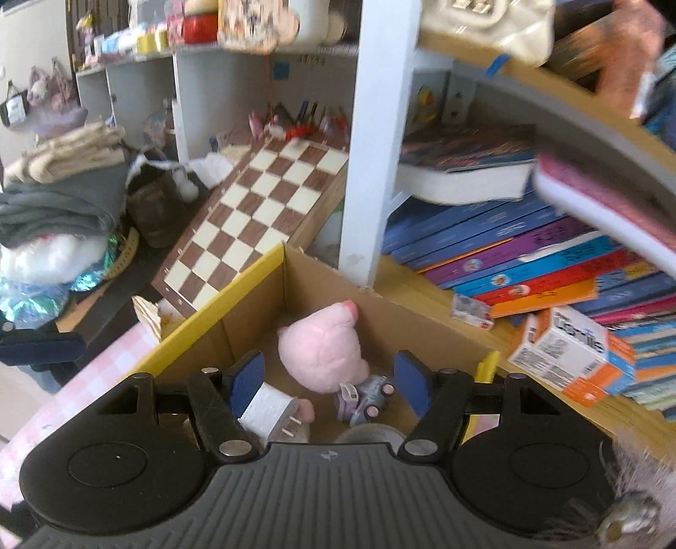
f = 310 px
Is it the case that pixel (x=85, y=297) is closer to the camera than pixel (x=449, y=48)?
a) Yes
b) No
b) No
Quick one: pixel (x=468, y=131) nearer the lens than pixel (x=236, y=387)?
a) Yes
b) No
b) No
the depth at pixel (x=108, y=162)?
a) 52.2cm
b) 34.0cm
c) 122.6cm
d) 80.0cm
b) 34.0cm
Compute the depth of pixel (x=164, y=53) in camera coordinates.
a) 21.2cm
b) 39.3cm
b) 39.3cm
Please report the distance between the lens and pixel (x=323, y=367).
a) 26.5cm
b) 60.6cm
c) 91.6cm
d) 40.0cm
a) 26.5cm
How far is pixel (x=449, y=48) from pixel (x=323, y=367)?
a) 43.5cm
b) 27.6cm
b) 27.6cm
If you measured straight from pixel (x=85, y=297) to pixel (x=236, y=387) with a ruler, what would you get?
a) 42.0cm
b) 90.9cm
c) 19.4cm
a) 42.0cm
